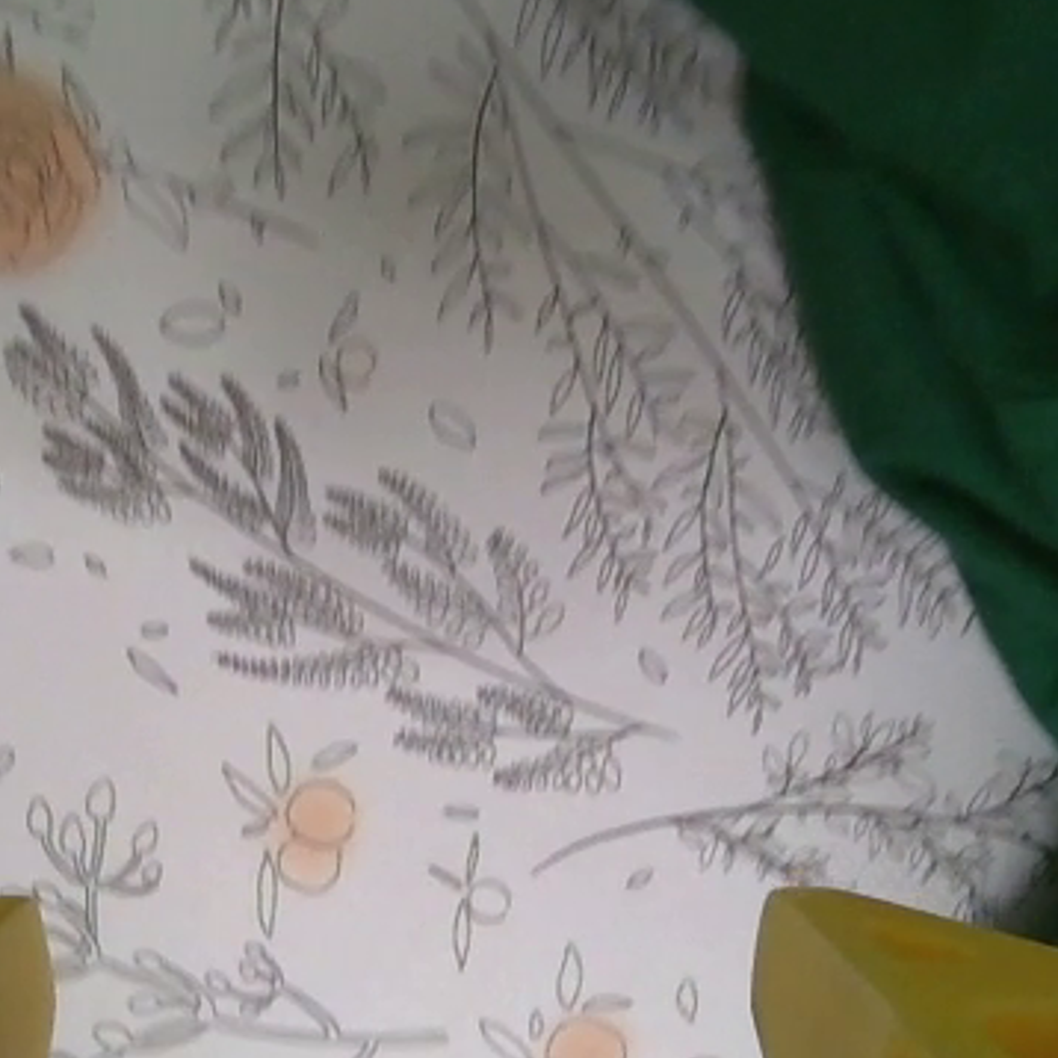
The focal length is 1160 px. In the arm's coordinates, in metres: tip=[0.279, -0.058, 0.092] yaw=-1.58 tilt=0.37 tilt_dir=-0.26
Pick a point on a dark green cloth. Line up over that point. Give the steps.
Dark green cloth: pixel (1026, 31)
Where the gripper would land: (349, 703)
Error right in the picture ≈ 0.081 m
Error up in the picture ≈ 0.088 m
Picture right, in the arm's axes = (cos(yaw), sin(yaw)) = (cos(-1.58), sin(-1.58)) = (-0.009, -1.000)
Picture up, in the arm's axes = (-sin(yaw), cos(yaw)) = (1.000, -0.009)
Move = error right × picture right + error up × picture up = 0.081 × (-0.009, -1.000) + 0.088 × (1.000, -0.009) = (0.087, -0.082) m
Goal = tip + move = (0.279, -0.058) + (0.087, -0.082) = (0.366, -0.140) m
Length of the move = √(0.087² + (-0.082)²) = 0.120 m
Lined up to begin with (within 0.02 m)? 0.120 ≥ 0.02, so no
